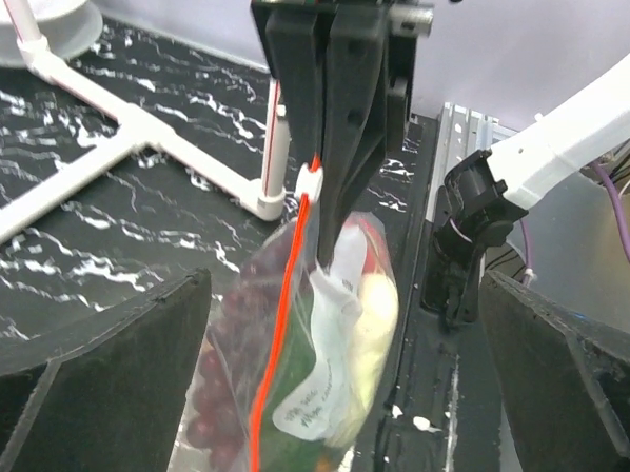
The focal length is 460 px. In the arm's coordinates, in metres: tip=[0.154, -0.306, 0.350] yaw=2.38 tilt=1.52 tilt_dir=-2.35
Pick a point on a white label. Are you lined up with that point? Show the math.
White label: at (307, 416)
Going straight down, the gripper lands at: (295, 380)
Offset right in the image ≈ 0.012 m
Offset up in the image ≈ -0.009 m
Image right, in the arm's axes = (cos(yaw), sin(yaw)) = (cos(2.38), sin(2.38)) = (-0.724, 0.690)
Image up, in the arm's axes = (-sin(yaw), cos(yaw)) = (-0.690, -0.724)
Move = offset right × image right + offset up × image up = 0.012 × (-0.724, 0.690) + (-0.009) × (-0.690, -0.724) = (-0.002, 0.015) m
Target = tip + move = (0.154, -0.306) + (-0.002, 0.015) = (0.152, -0.291) m
Distance to move = √((-0.002)² + 0.015²) = 0.015 m
Lined up (within 0.02 m)? 0.015 < 0.02, so yes
